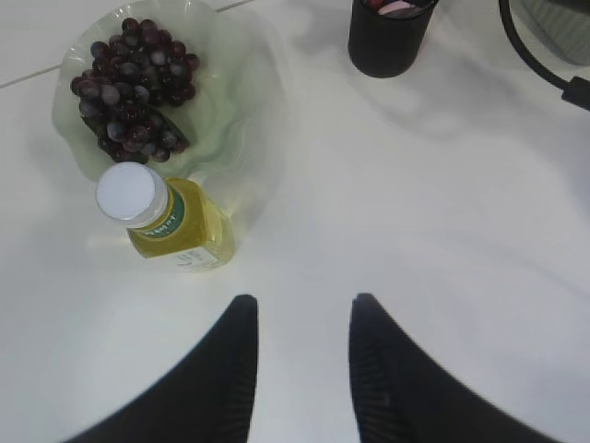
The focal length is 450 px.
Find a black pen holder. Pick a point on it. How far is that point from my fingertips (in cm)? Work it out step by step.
Where the fingertips would meet: pixel (303, 325), depth ≈ 12.0 cm
Black pen holder: pixel (383, 43), depth ≈ 45.1 cm
Ahead = object depth − fingertip depth = 45.1 − 12.0 = 33.1 cm
Right of the fingertips ≈ 8.6 cm
Down from the fingertips ≈ -19.2 cm
Distance = √(ahead² + right² + down²) = √(33.1² + 8.6² + (-19.2)²) = 39.2 cm
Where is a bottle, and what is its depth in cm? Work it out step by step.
Location: (175, 225)
Edge pixels: (152, 257), (179, 178)
Size in pixels = √((179 − 152)² + (257 − 178)²) = 83 px
True size ≈ 6.5 cm
Distance = focal length × true size ÷ size in pixels = 450 × 6.5 ÷ 83 = 35.2 cm
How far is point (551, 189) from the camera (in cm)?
47.6
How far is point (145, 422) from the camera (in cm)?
6.6
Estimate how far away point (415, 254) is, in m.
0.467
